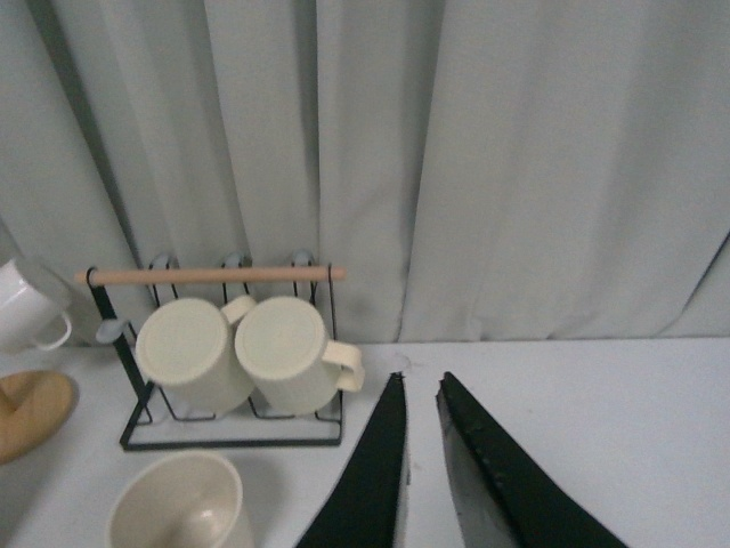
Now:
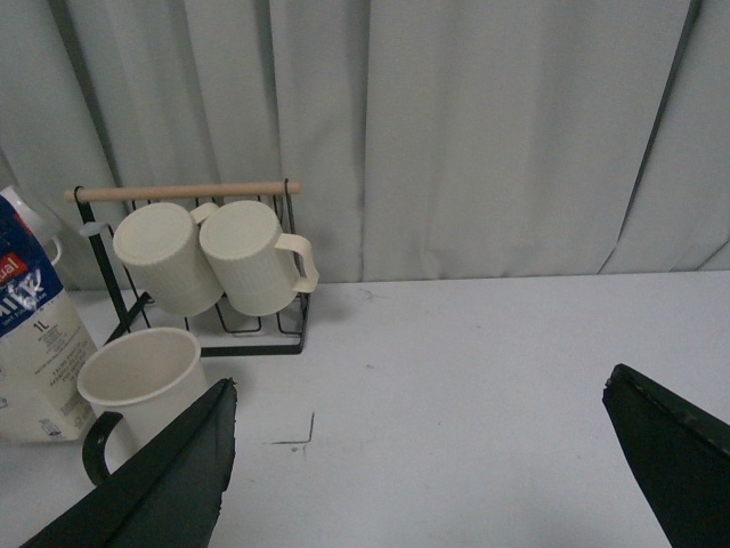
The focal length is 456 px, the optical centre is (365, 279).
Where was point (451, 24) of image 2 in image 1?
[530, 93]
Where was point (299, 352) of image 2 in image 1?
[338, 443]
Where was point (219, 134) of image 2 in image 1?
[250, 205]
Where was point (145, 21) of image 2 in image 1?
[167, 86]
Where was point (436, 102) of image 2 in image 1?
[502, 175]
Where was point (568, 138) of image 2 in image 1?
[646, 213]
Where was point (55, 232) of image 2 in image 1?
[63, 308]
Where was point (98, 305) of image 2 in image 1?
[108, 371]
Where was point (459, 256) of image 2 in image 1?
[506, 321]
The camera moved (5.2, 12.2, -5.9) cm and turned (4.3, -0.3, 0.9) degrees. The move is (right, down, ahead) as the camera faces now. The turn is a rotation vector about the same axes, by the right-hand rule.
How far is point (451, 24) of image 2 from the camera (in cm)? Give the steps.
Same point in image 1: (530, 93)
Lens distortion: small
Without the rotation = (530, 93) rotated by (-4.3, 0.3, -0.9) degrees = (526, 129)
Disparity in y = 129 − 24 = 105 px
Pixels from centre = 129 − 279 = -150 px
Depth = (focal length × move down − pixels from centre × move ahead) / disparity = (456 × 12.2 − (-150) × (-5.9)) / 105 = (5563.2 − 885) / 105 = 4678.2 / 105 = 44.6 cm
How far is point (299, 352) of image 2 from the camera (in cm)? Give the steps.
Same point in image 1: (338, 443)
Lens distortion: small
Without the rotation = (338, 443) rotated by (-4.3, 0.3, -0.9) degrees = (343, 483)
Disparity in y = 483 − 352 = 131 px
Pixels from centre = 483 − 279 = 204 px
Depth = (focal length × move down − pixels from centre × move ahead) / disparity = (456 × 12.2 − 204 × (-5.9)) / 131 = (5563.2 − (-1203.6)) / 131 = 6766.8 / 131 = 51.7 cm
